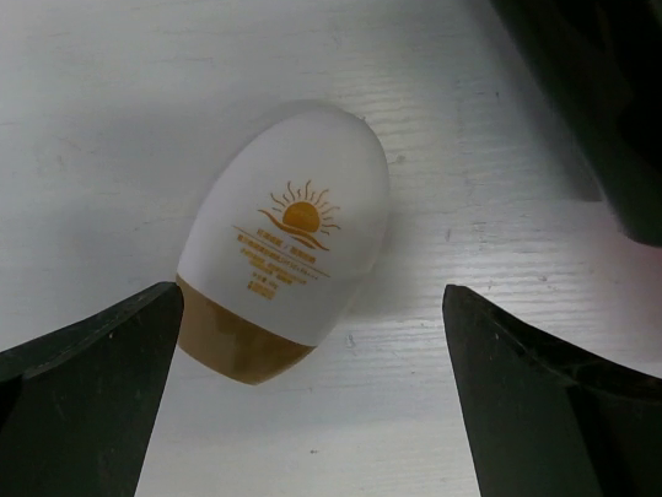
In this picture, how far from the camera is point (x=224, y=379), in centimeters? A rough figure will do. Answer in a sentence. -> In camera coordinates, point (x=224, y=379) has a depth of 19 centimeters.
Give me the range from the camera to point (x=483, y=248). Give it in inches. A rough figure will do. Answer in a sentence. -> The distance between the lens and point (x=483, y=248) is 7 inches.
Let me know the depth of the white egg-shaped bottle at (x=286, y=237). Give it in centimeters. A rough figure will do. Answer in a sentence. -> The z-distance from the camera to the white egg-shaped bottle at (x=286, y=237) is 16 centimeters.
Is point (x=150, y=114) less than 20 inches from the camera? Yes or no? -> Yes
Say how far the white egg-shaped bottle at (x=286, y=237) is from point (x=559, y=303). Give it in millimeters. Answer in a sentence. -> In the real scene, the white egg-shaped bottle at (x=286, y=237) and point (x=559, y=303) are separated by 111 millimeters, point to point.
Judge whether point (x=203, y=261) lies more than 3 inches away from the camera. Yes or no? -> Yes
